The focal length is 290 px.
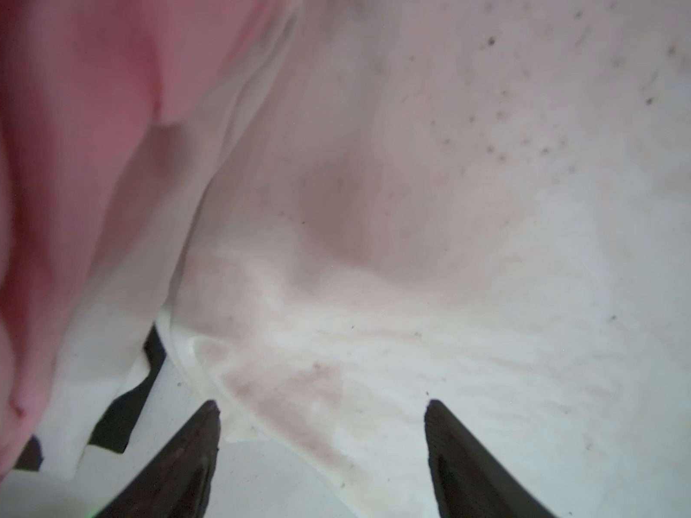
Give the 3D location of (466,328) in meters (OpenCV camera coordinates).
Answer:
(0.059, 0.032, 0.150)

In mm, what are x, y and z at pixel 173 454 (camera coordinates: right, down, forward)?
(-42, 44, 67)

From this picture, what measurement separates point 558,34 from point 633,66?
0.115ft

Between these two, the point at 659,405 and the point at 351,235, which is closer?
the point at 351,235

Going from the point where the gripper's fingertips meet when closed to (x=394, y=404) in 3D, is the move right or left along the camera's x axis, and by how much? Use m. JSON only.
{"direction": "right", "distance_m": 0.035}

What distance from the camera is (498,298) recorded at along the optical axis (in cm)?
14.8

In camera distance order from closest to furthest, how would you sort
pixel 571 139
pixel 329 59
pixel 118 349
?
pixel 118 349 < pixel 329 59 < pixel 571 139

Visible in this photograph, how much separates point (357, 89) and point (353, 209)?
0.044m

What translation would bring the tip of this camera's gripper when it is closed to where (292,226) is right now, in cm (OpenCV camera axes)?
(-1.5, -6.3, 3.1)

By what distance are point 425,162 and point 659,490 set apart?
0.249 metres

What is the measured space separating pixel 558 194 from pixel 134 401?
21.7 centimetres

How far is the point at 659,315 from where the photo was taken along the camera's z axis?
162mm

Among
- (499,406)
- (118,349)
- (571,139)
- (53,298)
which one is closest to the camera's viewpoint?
(53,298)

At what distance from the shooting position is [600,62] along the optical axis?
124 millimetres

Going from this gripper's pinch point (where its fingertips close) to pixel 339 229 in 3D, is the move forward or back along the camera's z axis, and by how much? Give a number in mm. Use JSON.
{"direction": "forward", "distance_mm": 34}

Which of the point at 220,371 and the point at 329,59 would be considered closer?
the point at 329,59

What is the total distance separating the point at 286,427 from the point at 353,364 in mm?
50

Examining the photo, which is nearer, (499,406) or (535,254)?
(535,254)

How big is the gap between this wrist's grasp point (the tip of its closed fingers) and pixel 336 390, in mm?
59

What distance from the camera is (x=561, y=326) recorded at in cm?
15.7

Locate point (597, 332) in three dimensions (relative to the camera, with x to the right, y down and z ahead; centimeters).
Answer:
(12.8, 3.5, 16.0)

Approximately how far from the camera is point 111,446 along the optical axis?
0.140 meters

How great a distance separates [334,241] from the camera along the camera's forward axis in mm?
130

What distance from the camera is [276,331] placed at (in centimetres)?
13.8

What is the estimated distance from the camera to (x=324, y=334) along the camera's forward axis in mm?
142

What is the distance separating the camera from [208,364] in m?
0.139

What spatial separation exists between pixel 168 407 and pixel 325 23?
0.583 ft
